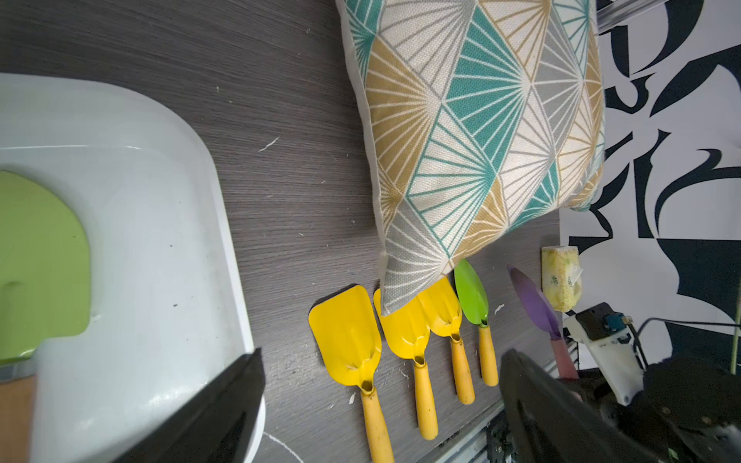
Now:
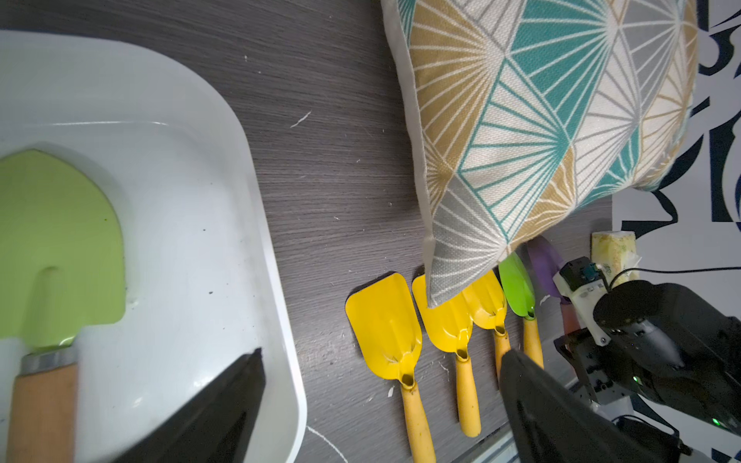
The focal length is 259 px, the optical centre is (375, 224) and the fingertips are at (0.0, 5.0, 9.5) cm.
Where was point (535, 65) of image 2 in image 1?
[465, 111]
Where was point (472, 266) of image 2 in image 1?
[419, 277]
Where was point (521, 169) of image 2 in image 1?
[457, 195]
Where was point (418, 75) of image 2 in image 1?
[373, 112]
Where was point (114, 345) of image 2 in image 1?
[74, 358]
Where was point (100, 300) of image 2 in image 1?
[64, 313]
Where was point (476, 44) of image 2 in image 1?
[418, 92]
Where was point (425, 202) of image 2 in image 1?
[380, 222]
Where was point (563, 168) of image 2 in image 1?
[492, 195]
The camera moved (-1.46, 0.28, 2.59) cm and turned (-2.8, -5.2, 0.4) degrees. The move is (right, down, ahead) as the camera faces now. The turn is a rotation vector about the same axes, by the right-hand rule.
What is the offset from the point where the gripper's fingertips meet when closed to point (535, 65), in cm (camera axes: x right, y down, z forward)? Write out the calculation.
Same point in image 1: (465, 111)
Lens distortion: small
Corrected for the turn = (465, 111) rotated by (2.8, 5.2, -0.4) degrees = (494, 90)
Disparity in x = 494 - 535 = -41 px
Pixels from centre = 494 - 375 = 119 px
Depth = (focal length * move right - pixels from centre * move ahead) / disparity = (259 * (-1.46) - 119 * 2.59) / (-41) = (-378.14 - 308.21) / (-41) = -686.35 / (-41) = 16.7 cm
Right of the camera: about 10.3 cm
Down from the camera: about -9.6 cm
Offset = (right, down, depth) - fingertips = (10.3, -9.6, 16.7) - (0.0, 5.0, 9.5) = (10.3, -14.6, 7.2) cm
If I closed now, would that point be between the fingertips? no
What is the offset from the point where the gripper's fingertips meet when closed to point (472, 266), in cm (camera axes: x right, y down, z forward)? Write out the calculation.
Same point in image 1: (419, 277)
Lens distortion: small
Corrected for the turn = (419, 277) rotated by (2.8, 5.2, -0.4) degrees = (443, 264)
Disparity in x = 443 - 472 = -29 px
Pixels from centre = 443 - 375 = 68 px
Depth = (focal length * move right - pixels from centre * move ahead) / disparity = (259 * (-1.46) - 68 * 2.59) / (-29) = (-378.14 - 176.12) / (-29) = -554.26 / (-29) = 19.1 cm
Right of the camera: about 7.1 cm
Down from the camera: about 2.9 cm
Offset = (right, down, depth) - fingertips = (7.1, 2.9, 19.1) - (0.0, 5.0, 9.5) = (7.1, -2.1, 9.6) cm
If I closed now, would that point be between the fingertips? no
